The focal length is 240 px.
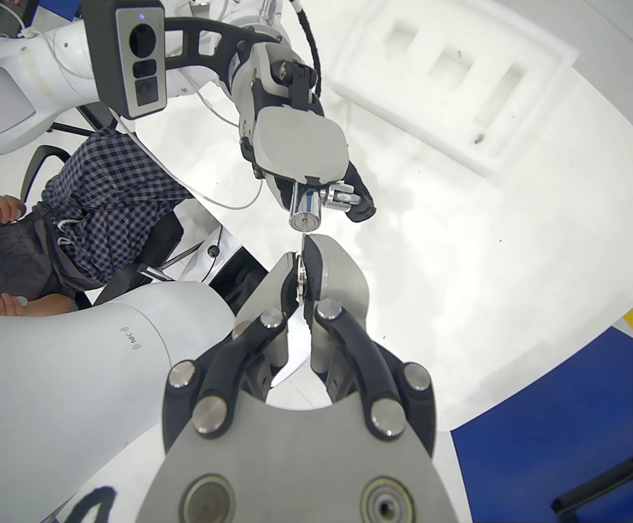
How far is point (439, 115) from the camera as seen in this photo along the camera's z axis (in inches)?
13.93

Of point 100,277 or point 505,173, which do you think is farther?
point 100,277

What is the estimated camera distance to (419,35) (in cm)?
34.3

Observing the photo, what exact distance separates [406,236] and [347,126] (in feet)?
0.744

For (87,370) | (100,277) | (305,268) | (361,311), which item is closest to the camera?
(361,311)

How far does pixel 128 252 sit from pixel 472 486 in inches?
41.70

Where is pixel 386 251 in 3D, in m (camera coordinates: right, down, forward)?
(0.142, 0.002, 0.442)

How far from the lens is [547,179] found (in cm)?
34.9

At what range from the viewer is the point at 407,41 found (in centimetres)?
35.0

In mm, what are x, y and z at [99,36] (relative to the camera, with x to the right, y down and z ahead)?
(-121, -122, 120)

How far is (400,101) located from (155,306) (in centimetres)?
52.2

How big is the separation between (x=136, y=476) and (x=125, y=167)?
2338 mm

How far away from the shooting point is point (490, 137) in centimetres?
33.8

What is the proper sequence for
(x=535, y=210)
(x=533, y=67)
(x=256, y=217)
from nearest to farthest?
(x=533, y=67), (x=535, y=210), (x=256, y=217)

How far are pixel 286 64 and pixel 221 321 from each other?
46.0 cm

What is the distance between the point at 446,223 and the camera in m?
0.405

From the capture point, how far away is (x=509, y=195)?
370 millimetres

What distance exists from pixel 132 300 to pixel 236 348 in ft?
1.369

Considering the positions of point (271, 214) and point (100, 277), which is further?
point (100, 277)

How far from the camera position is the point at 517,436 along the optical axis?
15.50 inches

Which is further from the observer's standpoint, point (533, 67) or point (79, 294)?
point (79, 294)

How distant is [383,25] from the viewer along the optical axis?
35.5 centimetres

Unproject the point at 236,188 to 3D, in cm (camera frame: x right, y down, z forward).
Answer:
(-16.2, -13.3, 50.8)
